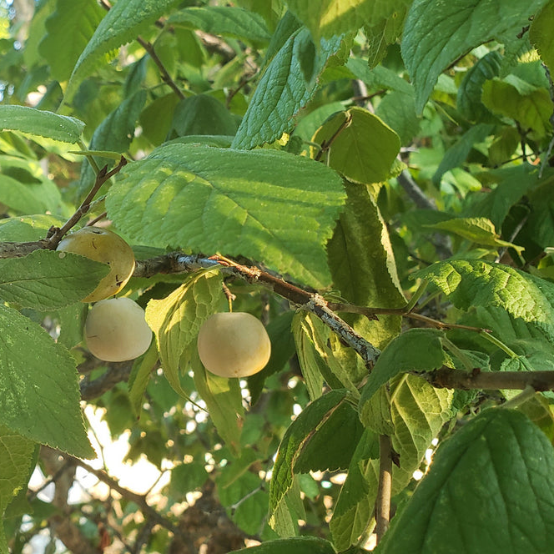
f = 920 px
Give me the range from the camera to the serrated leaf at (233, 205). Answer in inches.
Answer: 9.7 inches
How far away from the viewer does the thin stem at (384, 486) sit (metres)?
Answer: 0.341 metres
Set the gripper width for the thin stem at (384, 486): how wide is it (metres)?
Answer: 0.005 metres
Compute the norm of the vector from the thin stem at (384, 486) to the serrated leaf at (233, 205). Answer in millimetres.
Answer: 149 millimetres
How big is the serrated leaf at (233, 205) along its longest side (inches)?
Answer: 2.4 inches
